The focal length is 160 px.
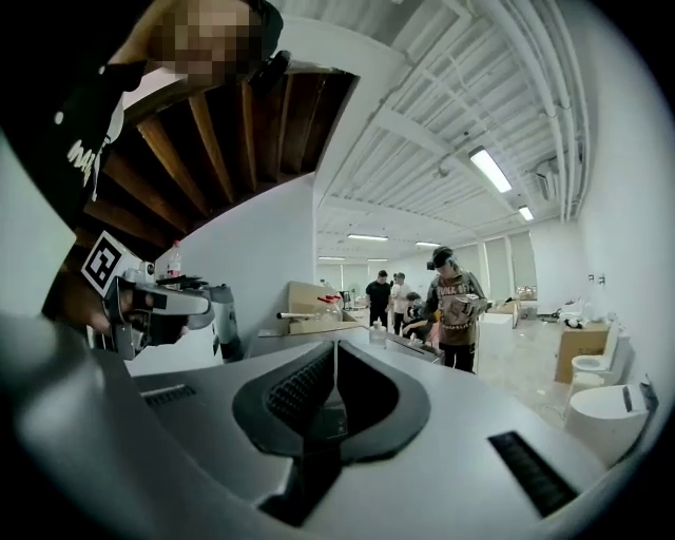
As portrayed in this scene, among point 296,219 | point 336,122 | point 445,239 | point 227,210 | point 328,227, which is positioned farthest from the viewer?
point 445,239

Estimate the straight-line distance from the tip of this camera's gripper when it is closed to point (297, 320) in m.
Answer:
1.01

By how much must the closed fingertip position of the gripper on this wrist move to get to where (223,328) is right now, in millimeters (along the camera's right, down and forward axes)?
(-839, 394, 829)

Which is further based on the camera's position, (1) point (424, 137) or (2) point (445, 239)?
(2) point (445, 239)

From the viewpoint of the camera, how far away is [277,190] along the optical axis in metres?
1.66

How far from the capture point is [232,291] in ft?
4.63

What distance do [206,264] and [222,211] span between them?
1.831ft

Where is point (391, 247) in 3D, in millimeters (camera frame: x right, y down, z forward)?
(1585, -594, 4821)

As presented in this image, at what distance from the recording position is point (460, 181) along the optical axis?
2077 millimetres

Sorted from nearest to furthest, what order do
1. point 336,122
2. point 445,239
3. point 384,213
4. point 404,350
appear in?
point 404,350 < point 336,122 < point 384,213 < point 445,239

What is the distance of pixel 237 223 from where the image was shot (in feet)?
4.78

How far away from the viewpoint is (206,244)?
1.30 metres

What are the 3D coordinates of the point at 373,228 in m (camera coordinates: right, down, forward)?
(0.878, -1.023, 4.156)

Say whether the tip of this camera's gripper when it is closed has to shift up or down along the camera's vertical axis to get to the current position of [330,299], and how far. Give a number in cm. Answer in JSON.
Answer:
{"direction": "down", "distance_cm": 19.8}

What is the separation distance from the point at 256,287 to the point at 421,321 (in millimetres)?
2907

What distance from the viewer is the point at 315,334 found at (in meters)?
0.77

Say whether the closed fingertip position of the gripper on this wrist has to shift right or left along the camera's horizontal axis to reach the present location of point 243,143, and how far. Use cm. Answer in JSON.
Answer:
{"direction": "left", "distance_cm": 70.3}

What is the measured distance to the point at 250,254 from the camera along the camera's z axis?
151.3 centimetres

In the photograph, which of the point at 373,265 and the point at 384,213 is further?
the point at 373,265

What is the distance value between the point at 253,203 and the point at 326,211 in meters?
1.79

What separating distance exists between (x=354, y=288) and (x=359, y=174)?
3.94 metres

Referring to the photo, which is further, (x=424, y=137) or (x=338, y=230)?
(x=338, y=230)

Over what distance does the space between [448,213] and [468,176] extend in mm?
1873

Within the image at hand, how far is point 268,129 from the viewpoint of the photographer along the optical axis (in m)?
0.91

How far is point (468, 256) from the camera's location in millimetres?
4428

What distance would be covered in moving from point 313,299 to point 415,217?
3133mm

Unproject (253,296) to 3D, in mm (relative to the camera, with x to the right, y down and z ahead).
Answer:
(-905, 317, 1496)
